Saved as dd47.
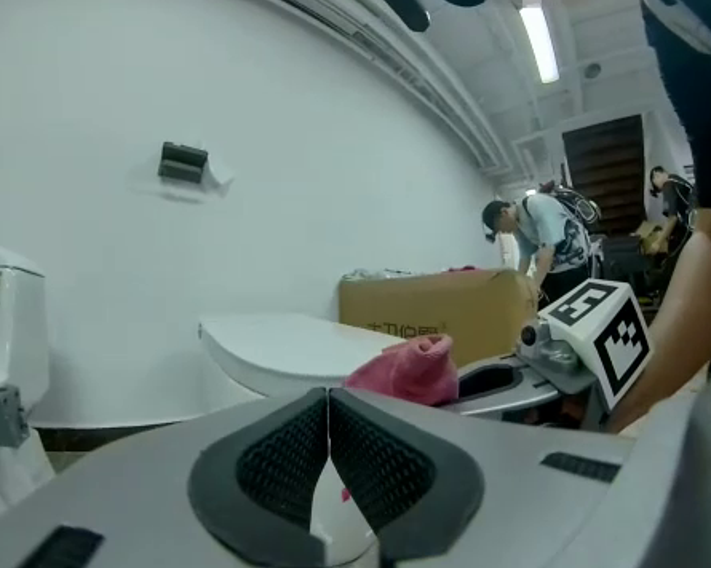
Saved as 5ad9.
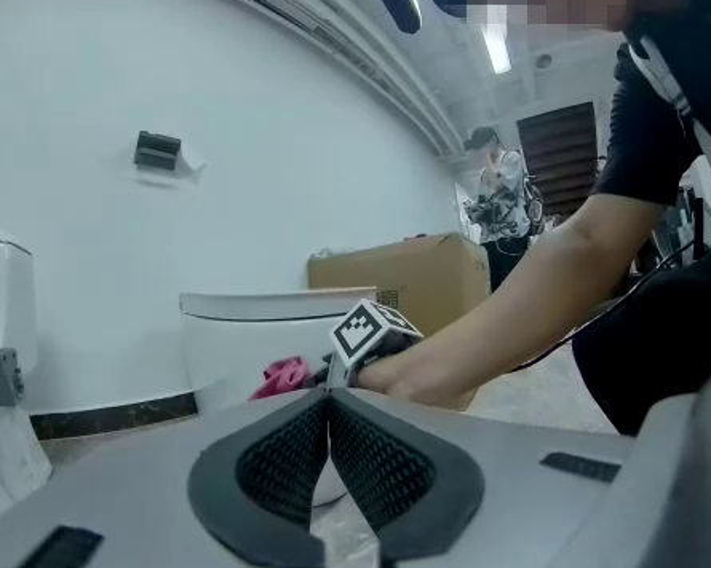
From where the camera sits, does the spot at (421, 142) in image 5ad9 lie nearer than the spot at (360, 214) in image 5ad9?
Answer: no
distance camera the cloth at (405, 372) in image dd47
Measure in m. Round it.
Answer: Looking through the camera, the cloth at (405, 372) in image dd47 is about 0.18m away.
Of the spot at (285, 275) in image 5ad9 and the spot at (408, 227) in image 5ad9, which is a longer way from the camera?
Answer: Out of the spot at (285, 275) in image 5ad9 and the spot at (408, 227) in image 5ad9, the one further from the camera is the spot at (408, 227) in image 5ad9.
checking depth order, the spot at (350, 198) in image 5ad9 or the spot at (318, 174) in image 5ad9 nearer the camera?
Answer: In the depth comparison of the spot at (350, 198) in image 5ad9 and the spot at (318, 174) in image 5ad9, the closer one is the spot at (318, 174) in image 5ad9.
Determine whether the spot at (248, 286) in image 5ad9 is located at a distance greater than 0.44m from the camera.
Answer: yes
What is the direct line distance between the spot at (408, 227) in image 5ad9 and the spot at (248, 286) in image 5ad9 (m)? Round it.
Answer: The spot at (248, 286) in image 5ad9 lies at a distance from the spot at (408, 227) in image 5ad9 of about 1.67m.
